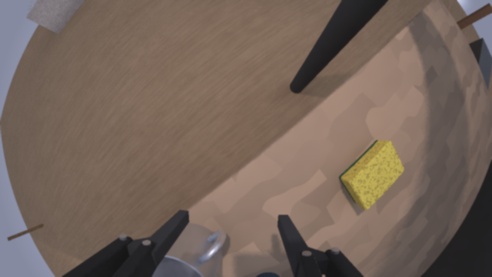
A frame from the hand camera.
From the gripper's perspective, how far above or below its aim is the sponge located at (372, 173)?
Up by 1.3 cm.
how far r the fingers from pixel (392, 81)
32.9 cm.
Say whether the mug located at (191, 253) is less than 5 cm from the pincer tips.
No.
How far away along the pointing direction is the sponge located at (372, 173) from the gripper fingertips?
8.3 cm.
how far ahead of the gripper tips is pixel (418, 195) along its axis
11.4 cm.
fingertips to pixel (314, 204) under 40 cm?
Yes.
